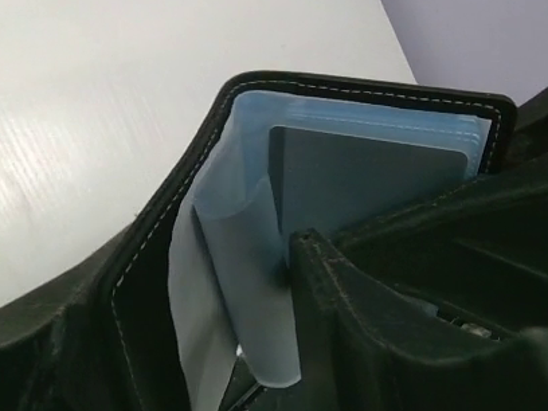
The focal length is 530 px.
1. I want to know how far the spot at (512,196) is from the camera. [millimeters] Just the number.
129
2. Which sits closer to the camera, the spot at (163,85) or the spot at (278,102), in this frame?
spot at (278,102)
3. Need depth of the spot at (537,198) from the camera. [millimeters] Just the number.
125
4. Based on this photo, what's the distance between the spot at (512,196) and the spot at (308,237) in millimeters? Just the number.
50
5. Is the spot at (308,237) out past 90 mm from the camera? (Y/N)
Y
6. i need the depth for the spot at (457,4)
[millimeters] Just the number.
660
